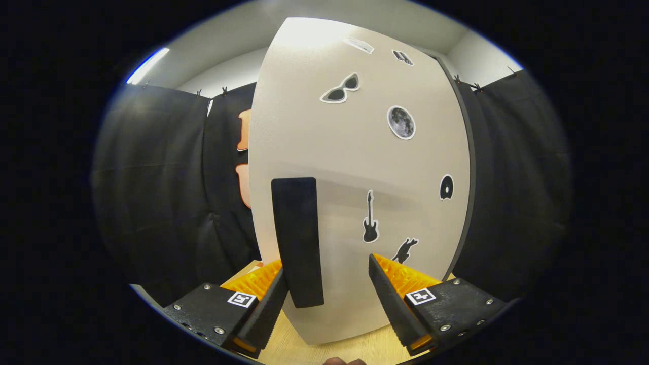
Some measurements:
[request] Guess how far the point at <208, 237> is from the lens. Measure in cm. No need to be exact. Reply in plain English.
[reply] Along the camera's viewing axis, the point at <208, 237> is 75 cm out.
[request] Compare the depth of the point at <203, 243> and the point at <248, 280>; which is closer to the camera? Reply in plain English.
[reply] Comparing how far the point at <203, 243> and the point at <248, 280> are from the camera, the nearer is the point at <248, 280>.
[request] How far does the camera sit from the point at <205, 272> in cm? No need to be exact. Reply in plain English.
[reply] The estimated depth of the point at <205, 272> from the camera is 65 cm.
